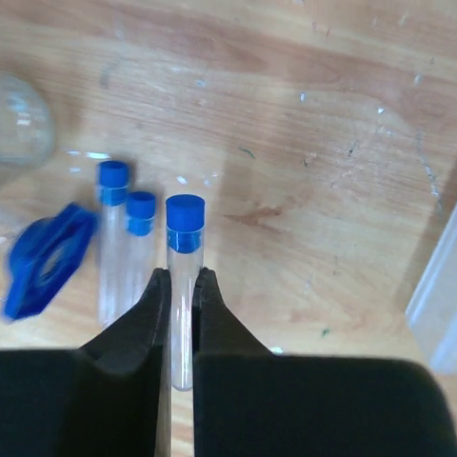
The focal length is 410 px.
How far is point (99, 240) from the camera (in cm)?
19.1
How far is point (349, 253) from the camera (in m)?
0.18
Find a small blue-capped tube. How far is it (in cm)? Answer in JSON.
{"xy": [184, 205], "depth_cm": 13.0}
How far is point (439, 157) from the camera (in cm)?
15.6
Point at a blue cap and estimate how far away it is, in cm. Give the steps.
Location: (139, 199)
Edge pixels: (140, 191), (140, 235)
Apparent size = 235 − 191 = 44 px
Real size ≈ 1.9 cm
Depth = focal length × real size ÷ apparent size = 410 × 1.9 ÷ 44 = 17.7 cm
